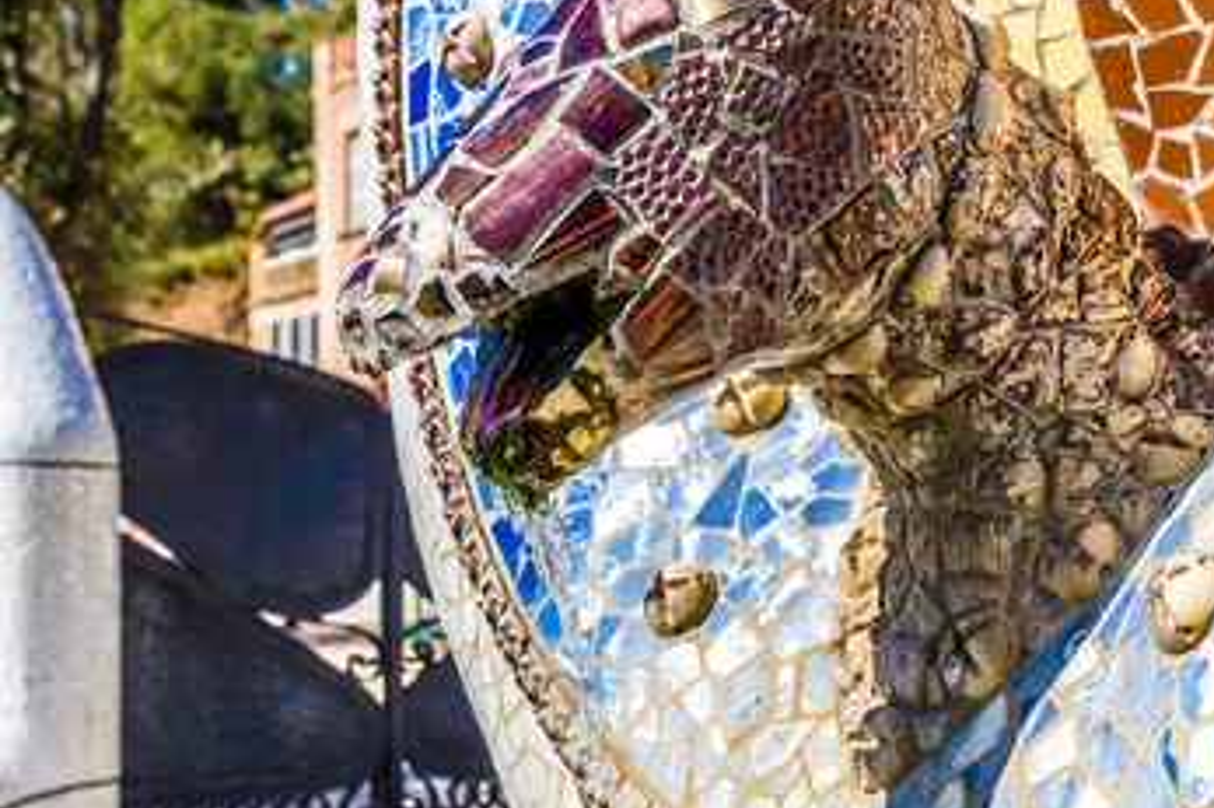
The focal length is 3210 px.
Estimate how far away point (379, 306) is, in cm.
261.5
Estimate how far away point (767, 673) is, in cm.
305.6
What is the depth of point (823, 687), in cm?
301.0
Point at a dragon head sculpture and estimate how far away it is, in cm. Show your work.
Pixel: (823, 271)
Opposite edges: (523, 54), (1152, 522)
Size in pixels = sqrt((1152 - 523)^2 + (522 - 54)^2) = 784 px
Actual size ≈ 66.3 cm
Depth = focal length * actual size / size in pixels = 3210 * 66.3 / 784 = 271.5 cm
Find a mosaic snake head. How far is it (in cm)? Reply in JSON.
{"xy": [680, 173], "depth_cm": 264.2}
